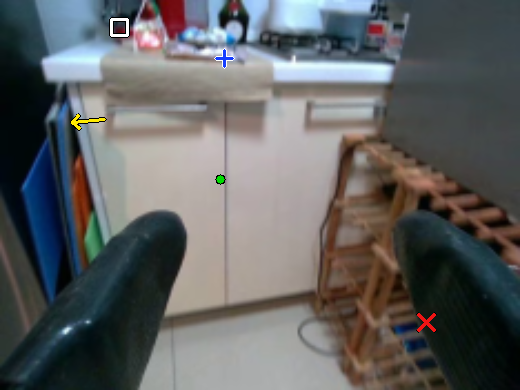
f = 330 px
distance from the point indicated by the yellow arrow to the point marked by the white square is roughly 37.8 centimetres
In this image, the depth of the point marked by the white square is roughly 86.9 centimetres.
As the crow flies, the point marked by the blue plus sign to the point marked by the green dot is 27.2 centimetres.
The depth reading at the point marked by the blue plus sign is 65.8 centimetres.
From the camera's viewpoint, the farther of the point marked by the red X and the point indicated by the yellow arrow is the point indicated by the yellow arrow.
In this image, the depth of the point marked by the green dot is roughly 79.2 centimetres.
